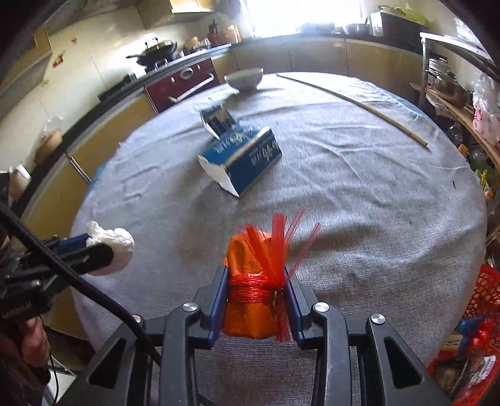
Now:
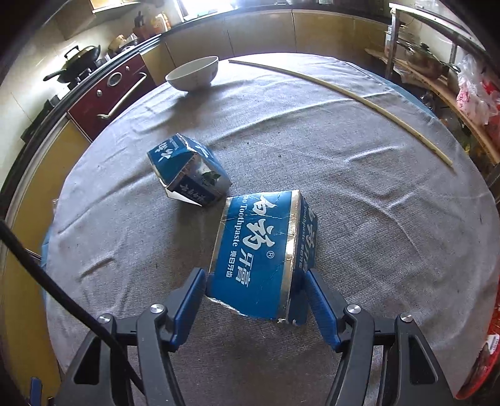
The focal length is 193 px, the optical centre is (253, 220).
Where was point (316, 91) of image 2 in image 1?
[325, 96]
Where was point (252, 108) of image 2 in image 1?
[274, 102]
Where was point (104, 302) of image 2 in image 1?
[137, 188]
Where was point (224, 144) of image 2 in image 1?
[249, 117]
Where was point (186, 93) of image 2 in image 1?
[237, 91]
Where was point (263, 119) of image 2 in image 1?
[277, 107]
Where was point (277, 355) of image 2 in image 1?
[225, 211]
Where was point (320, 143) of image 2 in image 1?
[306, 120]
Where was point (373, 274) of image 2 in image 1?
[311, 178]
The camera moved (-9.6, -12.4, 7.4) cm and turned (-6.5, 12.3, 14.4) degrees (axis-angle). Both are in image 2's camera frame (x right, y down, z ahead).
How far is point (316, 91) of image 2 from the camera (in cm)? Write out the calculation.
In image 1: (325, 96)
Lens distortion: too large to triangulate
Depth ≈ 25.6 cm
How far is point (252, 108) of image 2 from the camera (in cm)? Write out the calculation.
In image 1: (274, 102)
Lens distortion: too large to triangulate
Depth ≈ 25.4 cm
